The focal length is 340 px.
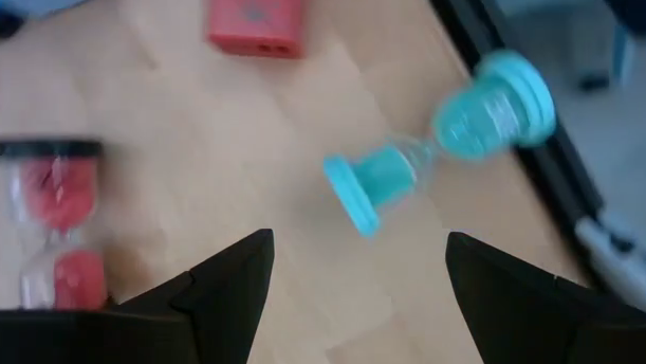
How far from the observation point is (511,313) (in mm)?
73

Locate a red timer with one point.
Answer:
(54, 218)

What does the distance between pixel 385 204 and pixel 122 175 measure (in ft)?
0.497

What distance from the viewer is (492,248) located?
89 millimetres

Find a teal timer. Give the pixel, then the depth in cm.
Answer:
(440, 150), 18.4 cm

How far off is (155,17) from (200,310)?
0.187 m

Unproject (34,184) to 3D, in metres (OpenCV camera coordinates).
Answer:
(-0.137, 0.001, 0.162)

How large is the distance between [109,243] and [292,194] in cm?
11.3

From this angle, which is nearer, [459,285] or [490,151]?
[459,285]

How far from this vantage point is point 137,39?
19.2 cm

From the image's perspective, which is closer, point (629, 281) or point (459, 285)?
point (459, 285)

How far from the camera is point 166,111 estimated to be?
19.4 cm

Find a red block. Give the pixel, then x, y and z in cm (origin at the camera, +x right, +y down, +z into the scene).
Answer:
(255, 18), at (-3.1, -7.5, 15.8)

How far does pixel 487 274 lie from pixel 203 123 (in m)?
0.164

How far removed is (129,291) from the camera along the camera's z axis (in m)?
0.201

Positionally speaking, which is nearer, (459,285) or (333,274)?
(459,285)

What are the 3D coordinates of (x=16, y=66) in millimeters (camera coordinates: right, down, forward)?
(-177, -67, 199)

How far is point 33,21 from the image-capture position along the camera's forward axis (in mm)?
197

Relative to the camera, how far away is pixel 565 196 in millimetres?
178

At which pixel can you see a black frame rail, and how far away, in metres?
(556, 162), 0.177 metres

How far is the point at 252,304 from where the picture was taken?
8.7cm
